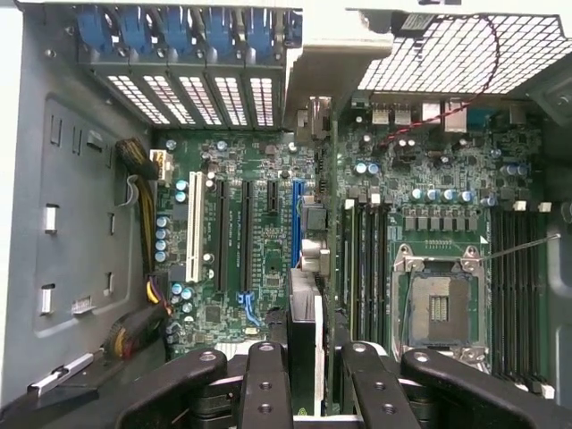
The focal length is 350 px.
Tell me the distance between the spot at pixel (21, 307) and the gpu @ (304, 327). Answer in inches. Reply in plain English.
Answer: A string stretched from the spot at pixel (21, 307) to the gpu @ (304, 327) would measure 4.8in.
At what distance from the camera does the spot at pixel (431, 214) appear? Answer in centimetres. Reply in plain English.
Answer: Seen from the camera, the spot at pixel (431, 214) lies at a depth of 28.7cm.
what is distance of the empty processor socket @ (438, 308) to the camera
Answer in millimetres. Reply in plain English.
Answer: The estimated depth of the empty processor socket @ (438, 308) from the camera is 282mm.
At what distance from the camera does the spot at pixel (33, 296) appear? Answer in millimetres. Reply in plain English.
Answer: The spot at pixel (33, 296) lies at roughly 155mm from the camera.
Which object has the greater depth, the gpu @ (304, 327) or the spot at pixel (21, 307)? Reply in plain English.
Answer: Of the gpu @ (304, 327) and the spot at pixel (21, 307), the one farther from the camera is the spot at pixel (21, 307).
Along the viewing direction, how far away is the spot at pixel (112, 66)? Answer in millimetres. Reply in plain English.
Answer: In camera coordinates, the spot at pixel (112, 66) has a depth of 184mm.
